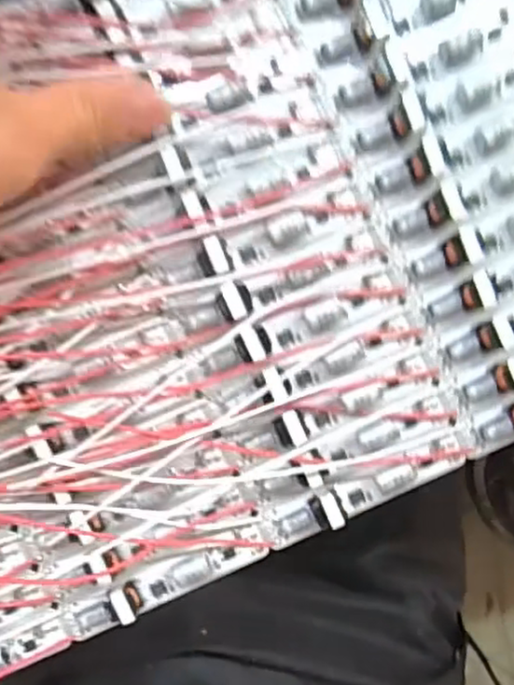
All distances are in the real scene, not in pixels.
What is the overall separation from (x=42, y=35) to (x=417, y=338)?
155mm

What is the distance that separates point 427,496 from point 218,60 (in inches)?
11.36

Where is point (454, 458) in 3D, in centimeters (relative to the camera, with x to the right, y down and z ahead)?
(7.0, 4.3, 23.5)

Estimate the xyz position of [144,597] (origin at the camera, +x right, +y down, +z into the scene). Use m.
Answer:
(-0.039, 0.090, 0.225)

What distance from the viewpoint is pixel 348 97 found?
236mm

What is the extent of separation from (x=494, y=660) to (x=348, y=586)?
28.86 inches

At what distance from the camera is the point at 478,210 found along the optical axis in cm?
24.1

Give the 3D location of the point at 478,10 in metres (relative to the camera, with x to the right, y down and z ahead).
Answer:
(0.073, -0.106, 0.245)

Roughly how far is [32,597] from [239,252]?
5.43 inches

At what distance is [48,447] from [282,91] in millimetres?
138

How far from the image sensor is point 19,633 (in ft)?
0.73

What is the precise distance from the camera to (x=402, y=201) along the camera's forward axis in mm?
239

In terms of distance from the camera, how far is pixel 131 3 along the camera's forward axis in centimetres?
24.1

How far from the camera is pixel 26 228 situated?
224mm

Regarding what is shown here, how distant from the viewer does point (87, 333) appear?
0.22 meters

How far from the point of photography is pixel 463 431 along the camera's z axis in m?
0.23

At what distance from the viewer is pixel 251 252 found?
0.772ft
